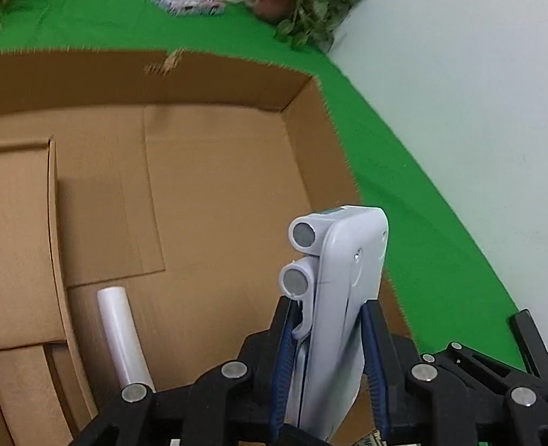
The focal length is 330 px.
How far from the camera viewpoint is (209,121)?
0.34 m

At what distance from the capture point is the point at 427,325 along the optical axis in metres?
0.41

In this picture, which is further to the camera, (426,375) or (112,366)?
(112,366)

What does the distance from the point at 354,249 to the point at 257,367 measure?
0.05 metres

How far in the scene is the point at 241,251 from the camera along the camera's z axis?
1.005 ft

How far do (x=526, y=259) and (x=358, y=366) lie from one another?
0.59 m

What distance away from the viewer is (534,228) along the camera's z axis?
0.49 metres

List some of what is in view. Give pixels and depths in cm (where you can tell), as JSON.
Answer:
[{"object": "folded cardboard insert", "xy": [9, 245]}, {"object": "open cardboard box", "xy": [219, 116], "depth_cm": 34.6}, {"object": "white roller", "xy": [122, 340], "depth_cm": 20.0}]

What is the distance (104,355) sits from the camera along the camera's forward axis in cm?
21.3

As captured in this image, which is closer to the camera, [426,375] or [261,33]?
[426,375]

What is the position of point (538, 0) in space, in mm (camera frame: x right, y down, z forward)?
(503, -458, 386)

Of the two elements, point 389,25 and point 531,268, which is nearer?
point 531,268

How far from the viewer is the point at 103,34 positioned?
543 millimetres

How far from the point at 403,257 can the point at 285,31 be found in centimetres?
72.4

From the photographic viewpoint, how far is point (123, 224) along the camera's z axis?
262 mm

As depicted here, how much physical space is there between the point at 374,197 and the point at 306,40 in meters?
0.61

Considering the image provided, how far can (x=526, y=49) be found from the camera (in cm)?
44.5

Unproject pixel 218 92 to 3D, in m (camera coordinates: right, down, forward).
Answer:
(-0.062, -0.136, 0.329)
